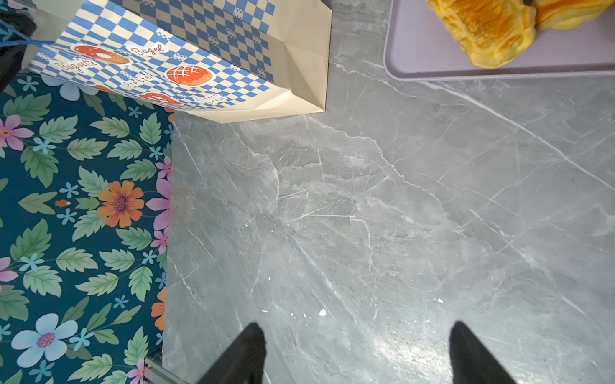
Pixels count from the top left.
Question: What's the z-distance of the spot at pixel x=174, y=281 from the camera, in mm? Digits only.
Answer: 716

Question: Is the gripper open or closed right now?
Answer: The gripper is open.

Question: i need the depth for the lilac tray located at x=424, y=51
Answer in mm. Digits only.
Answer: 322

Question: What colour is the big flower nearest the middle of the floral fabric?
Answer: It's orange.

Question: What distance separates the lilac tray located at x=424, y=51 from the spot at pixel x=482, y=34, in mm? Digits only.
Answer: 87

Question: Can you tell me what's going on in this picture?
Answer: A gripper is held above a grey marble-patterned table with a blue checked paper bag and a tray of yellow pastry-like items near the top, beside a floral fabric on the left.

